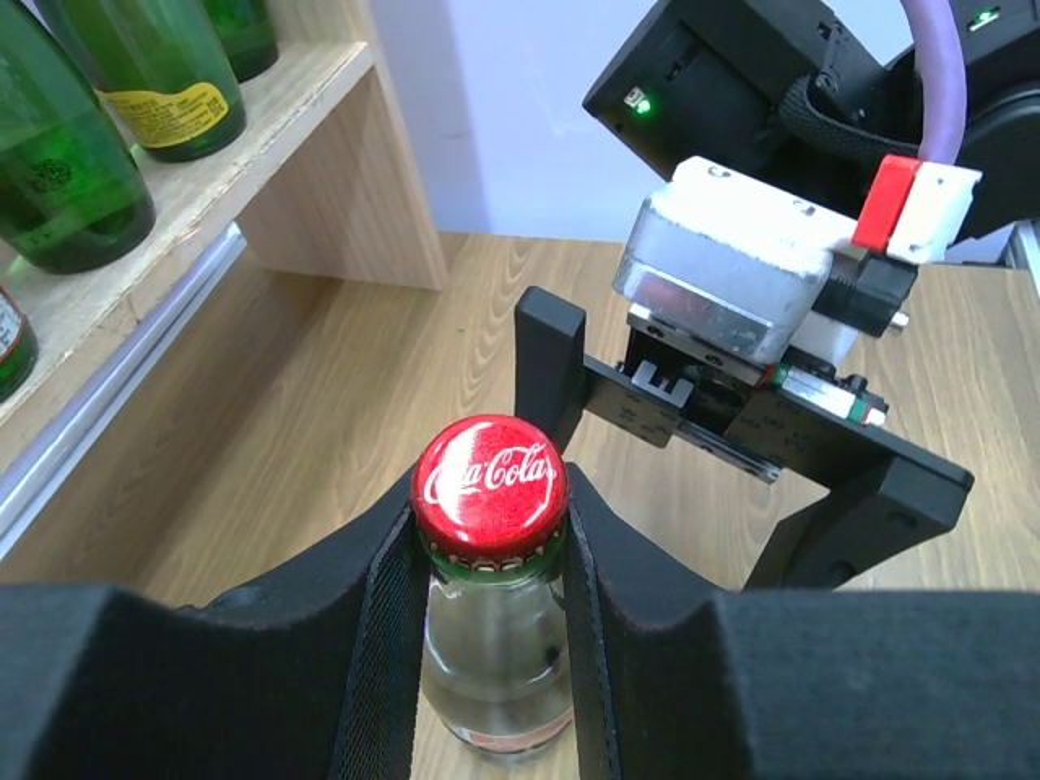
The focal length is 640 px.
i wonder if the red cap at (489, 480) is wider than 1.7 centimetres
Return a boolean.
Answer:
true
Say how far the red cap at (489, 480) is from the green bottle at (77, 210). [cm]
Answer:
distance from the red cap at (489, 480) to the green bottle at (77, 210) is roughly 25.6 centimetres
how far away is the green bottle at (77, 210) from the camera in this shot
[cm]
Answer:
The distance between the lens and the green bottle at (77, 210) is 26.6 centimetres.
